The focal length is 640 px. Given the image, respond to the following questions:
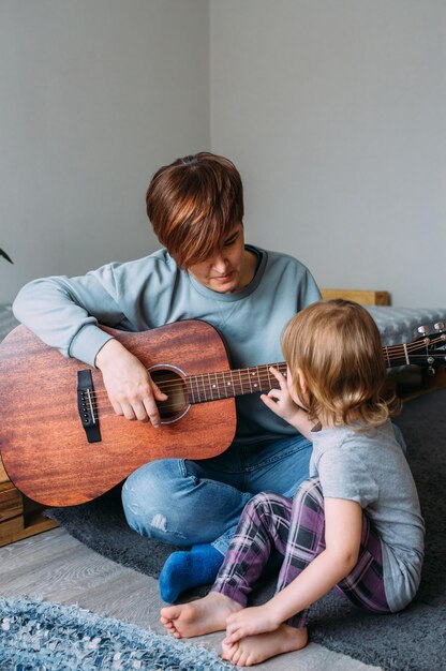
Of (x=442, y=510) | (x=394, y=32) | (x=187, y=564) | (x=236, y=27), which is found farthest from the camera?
(x=236, y=27)

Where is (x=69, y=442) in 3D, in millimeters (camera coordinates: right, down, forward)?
(-312, 217, 1298)

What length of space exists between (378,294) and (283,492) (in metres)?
2.24

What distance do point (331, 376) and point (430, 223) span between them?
2.48 m

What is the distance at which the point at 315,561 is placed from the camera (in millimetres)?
932

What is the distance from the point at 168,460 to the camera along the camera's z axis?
1233 mm

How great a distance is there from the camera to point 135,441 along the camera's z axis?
1279 millimetres

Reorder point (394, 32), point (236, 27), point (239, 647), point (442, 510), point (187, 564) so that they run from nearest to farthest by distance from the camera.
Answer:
point (239, 647)
point (187, 564)
point (442, 510)
point (394, 32)
point (236, 27)

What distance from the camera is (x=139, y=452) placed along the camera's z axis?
4.18 feet

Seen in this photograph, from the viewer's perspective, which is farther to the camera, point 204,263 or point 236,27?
point 236,27

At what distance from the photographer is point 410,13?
3137 mm

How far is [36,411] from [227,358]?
0.41 m

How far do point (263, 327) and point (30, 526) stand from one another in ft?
2.24

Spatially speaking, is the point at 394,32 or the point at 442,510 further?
the point at 394,32

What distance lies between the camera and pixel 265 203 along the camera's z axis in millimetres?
3971

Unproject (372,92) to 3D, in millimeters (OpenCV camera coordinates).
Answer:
(782, -1270, 3342)

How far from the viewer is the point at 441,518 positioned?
1475 millimetres

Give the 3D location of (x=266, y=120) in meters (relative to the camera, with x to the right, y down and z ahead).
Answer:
(0.26, -1.31, 3.90)

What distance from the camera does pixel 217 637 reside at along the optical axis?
1.03m

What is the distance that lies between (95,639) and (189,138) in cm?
352

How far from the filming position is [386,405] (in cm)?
101

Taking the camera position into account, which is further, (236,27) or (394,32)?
(236,27)

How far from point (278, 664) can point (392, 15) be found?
3.16 meters
